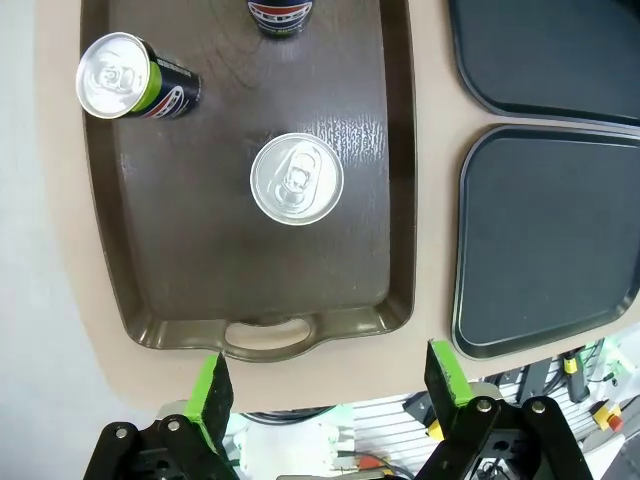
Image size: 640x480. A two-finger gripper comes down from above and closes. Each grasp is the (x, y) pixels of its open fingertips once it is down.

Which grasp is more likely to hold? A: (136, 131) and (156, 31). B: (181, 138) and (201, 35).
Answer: A

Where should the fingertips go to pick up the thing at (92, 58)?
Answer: [[117, 133], [152, 27]]

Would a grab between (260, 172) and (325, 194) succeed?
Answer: No

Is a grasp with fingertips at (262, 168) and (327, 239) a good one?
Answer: No

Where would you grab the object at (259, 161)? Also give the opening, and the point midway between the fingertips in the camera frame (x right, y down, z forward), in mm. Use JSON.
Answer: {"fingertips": [[238, 178], [351, 169]], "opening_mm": 71, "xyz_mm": [-15, -44, 222]}

